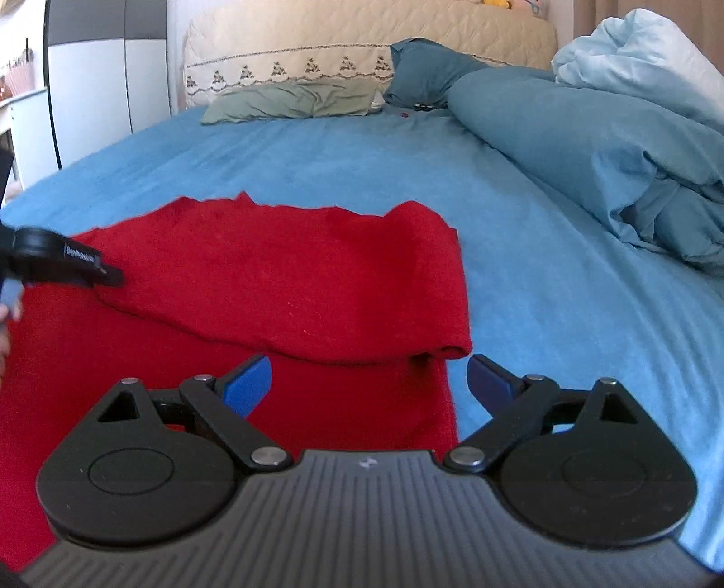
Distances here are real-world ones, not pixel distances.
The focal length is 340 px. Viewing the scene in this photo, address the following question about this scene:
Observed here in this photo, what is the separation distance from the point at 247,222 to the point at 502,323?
0.245m

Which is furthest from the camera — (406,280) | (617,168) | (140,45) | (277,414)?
(140,45)

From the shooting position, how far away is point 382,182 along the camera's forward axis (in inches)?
16.37

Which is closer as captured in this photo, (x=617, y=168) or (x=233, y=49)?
(x=617, y=168)

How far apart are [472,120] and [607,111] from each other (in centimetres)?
46.0

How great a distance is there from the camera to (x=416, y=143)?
2.021 feet

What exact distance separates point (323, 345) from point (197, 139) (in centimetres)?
86.1

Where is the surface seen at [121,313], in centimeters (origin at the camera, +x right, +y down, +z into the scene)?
(-17.8, 1.7, 19.5)

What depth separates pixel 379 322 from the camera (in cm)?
19.7

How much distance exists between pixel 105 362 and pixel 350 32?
1542 millimetres

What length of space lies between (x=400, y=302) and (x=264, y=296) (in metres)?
0.089

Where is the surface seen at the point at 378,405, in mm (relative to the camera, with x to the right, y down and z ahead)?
(5, 56, 157)

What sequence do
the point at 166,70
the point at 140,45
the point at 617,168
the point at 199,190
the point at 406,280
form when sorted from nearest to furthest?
1. the point at 406,280
2. the point at 617,168
3. the point at 199,190
4. the point at 140,45
5. the point at 166,70

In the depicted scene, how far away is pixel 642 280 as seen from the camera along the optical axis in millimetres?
235

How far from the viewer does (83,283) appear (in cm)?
21.2

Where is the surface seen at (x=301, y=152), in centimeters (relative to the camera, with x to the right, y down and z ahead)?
(-11.9, -24.6, 56.3)

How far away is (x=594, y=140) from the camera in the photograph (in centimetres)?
30.6

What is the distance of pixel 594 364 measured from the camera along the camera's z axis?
0.168 m

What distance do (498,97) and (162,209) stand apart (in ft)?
2.128

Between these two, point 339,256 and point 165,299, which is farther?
point 339,256

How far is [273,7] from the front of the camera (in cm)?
109.2

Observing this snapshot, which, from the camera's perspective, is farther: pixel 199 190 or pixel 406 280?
pixel 199 190

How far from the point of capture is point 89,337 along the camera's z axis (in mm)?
174
